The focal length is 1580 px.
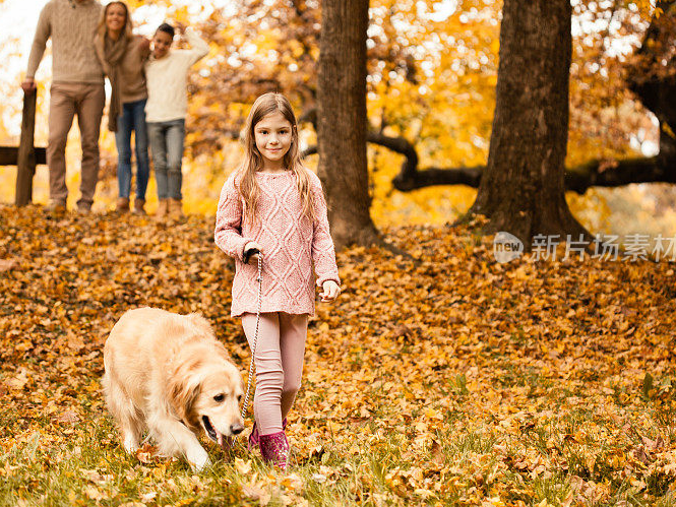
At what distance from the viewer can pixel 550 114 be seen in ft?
62.5

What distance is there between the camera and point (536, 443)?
9055 millimetres

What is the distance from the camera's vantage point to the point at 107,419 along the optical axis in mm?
10566

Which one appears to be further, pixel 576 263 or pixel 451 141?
pixel 451 141

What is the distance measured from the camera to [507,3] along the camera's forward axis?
19463mm

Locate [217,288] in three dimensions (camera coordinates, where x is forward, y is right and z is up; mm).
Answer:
(16764, -1284, -367)

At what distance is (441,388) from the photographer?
12551 mm

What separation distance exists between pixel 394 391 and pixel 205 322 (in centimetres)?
366

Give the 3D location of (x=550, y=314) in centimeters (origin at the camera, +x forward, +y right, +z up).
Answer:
(1600, 214, -62)

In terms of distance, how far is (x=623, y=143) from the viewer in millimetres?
32529

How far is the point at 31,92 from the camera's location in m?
20.6

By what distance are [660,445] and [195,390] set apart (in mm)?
2935

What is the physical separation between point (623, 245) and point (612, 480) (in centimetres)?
1257

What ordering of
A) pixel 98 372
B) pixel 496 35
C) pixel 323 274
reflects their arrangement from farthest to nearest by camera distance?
pixel 496 35 > pixel 98 372 > pixel 323 274

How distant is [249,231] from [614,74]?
2104 centimetres

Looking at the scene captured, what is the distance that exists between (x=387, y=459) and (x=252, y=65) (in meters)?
27.1

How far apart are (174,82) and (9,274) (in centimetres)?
436

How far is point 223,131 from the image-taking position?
117ft

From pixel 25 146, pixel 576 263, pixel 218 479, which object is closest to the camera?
pixel 218 479

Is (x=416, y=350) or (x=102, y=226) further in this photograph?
(x=102, y=226)

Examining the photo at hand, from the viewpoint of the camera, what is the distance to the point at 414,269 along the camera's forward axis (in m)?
17.8

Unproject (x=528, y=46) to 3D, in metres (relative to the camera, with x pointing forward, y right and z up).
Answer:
(19.09, 2.29, 2.50)
